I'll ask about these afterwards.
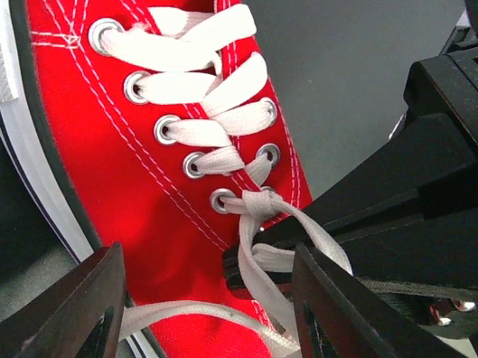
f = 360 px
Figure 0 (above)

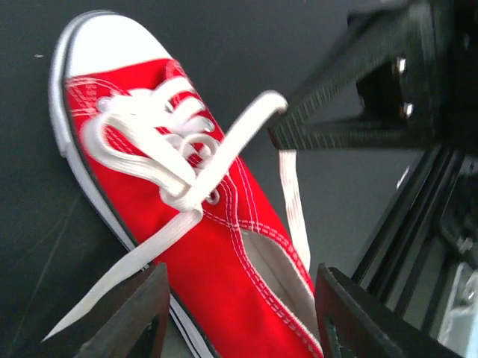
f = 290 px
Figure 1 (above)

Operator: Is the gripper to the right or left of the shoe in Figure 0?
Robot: right
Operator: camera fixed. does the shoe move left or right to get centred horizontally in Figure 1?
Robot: right
